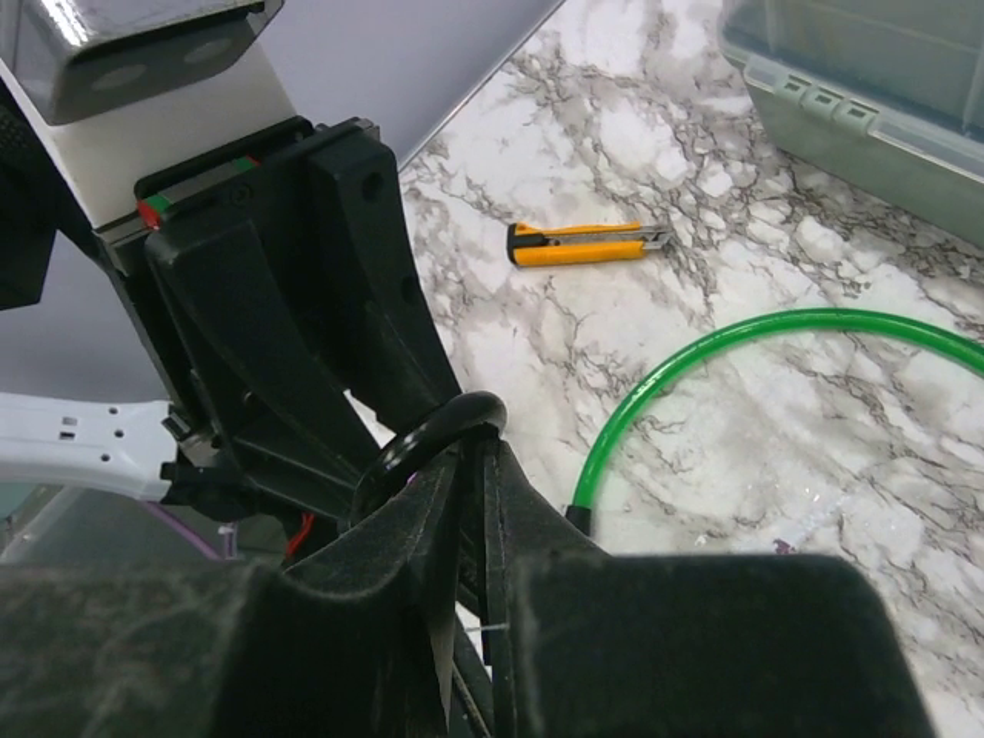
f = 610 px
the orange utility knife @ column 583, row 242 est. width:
0.031 meters
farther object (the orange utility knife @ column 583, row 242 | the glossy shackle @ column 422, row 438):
The orange utility knife
